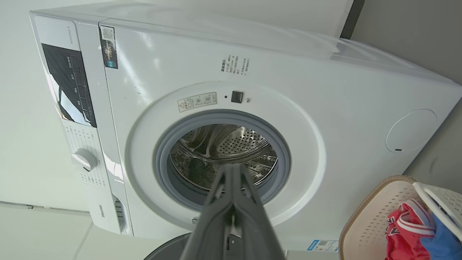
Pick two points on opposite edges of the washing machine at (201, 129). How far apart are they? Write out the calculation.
Real size ≈ 82.2 cm
Edge pixels: (56, 108), (412, 160)
Size in pixels = √((412 - 56)² + (160 - 108)²) = 360 px
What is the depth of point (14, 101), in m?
1.05
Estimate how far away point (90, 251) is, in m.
1.34
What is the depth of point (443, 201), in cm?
34.7
